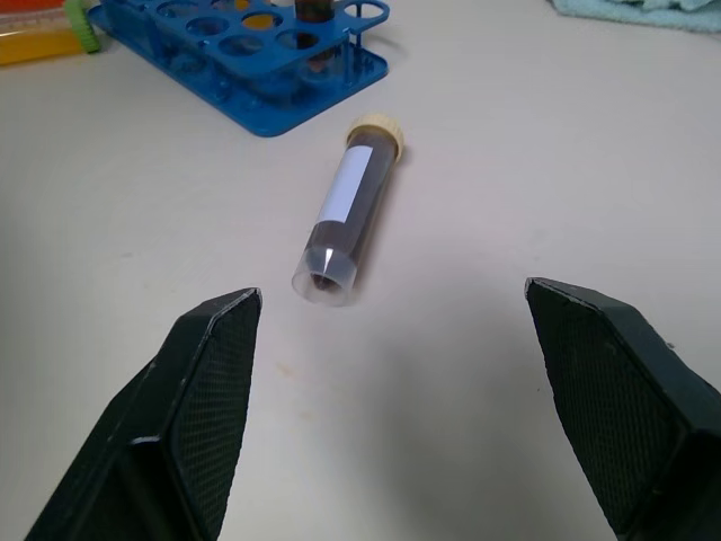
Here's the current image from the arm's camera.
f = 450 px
<question>Which is the more faraway one, the surface at (366, 212) or the surface at (650, 445)?
Options: the surface at (366, 212) | the surface at (650, 445)</question>
<answer>the surface at (366, 212)</answer>
<question>The brown tube near (346, 211) or the surface at (282, 45): which one is farther away from the camera?
Options: the surface at (282, 45) | the brown tube near (346, 211)</question>
<answer>the surface at (282, 45)</answer>
<question>I'd like the distance from the camera to the surface at (222, 502).
Options: 12cm | 20cm | 7cm</question>
<answer>7cm</answer>
<question>What's the depth of the surface at (91, 19) in this frame?
Options: 58cm | 83cm | 40cm | 28cm</question>
<answer>40cm</answer>
<question>What's the 3D distance the brown tube near (346, 211) to the surface at (91, 19)?
Options: 8cm | 13cm | 21cm | 35cm</question>
<answer>35cm</answer>
